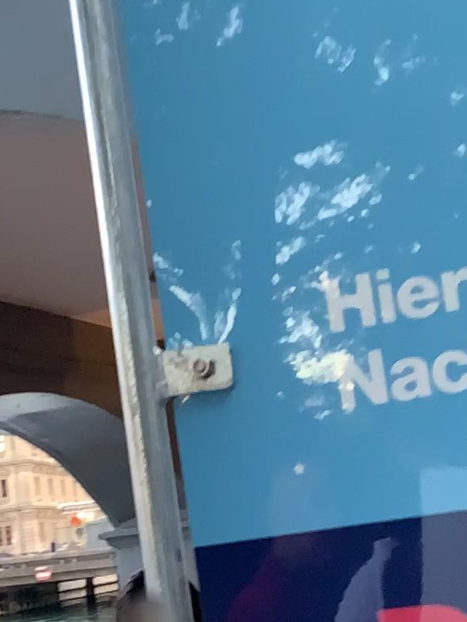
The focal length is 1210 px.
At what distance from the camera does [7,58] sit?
5.55ft

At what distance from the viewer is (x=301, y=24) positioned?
80 centimetres

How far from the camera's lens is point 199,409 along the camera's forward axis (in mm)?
774

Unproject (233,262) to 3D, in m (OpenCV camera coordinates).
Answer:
(0.00, -0.03, 0.79)

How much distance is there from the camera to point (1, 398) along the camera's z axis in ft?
9.17

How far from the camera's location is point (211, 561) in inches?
30.0

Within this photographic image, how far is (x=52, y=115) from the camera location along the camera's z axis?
168cm

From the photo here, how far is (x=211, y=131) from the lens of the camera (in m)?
0.80

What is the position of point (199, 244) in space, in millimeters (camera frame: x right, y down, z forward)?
(-22, -42, 795)

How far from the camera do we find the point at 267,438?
76cm

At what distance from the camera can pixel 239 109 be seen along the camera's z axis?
801 mm
